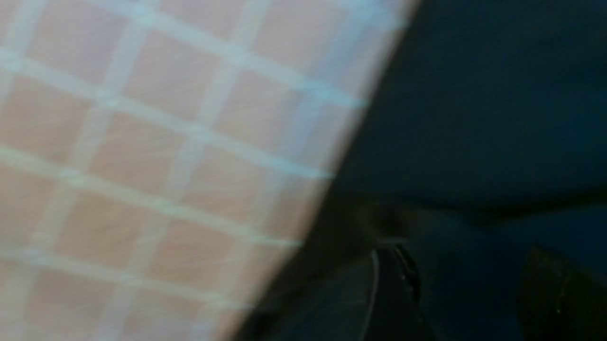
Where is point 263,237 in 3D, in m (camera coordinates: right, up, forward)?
(-0.023, -0.034, 0.237)

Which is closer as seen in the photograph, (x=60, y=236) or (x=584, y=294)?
(x=584, y=294)

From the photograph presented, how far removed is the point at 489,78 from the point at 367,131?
0.066m

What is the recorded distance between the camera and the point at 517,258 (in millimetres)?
220

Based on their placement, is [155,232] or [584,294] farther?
[155,232]

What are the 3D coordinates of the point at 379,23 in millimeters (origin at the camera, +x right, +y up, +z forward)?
(38, 78, 221)

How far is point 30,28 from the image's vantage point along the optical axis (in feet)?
0.640

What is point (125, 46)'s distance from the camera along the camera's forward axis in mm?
204

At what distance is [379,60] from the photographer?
8.84 inches

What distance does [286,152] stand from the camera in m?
0.229

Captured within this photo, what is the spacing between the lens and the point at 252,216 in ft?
0.765

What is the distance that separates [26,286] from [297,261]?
0.138m

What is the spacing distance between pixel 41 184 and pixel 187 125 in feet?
0.249

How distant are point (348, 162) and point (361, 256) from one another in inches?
2.01

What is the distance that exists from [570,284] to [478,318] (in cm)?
13.3

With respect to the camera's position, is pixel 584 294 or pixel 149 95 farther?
pixel 149 95

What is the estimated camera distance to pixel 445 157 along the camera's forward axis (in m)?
0.222

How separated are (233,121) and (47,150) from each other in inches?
3.52

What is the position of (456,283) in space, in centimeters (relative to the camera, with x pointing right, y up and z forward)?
(7.8, -5.5, 22.1)

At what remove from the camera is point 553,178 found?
0.218 metres

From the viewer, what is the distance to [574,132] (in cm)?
21.6
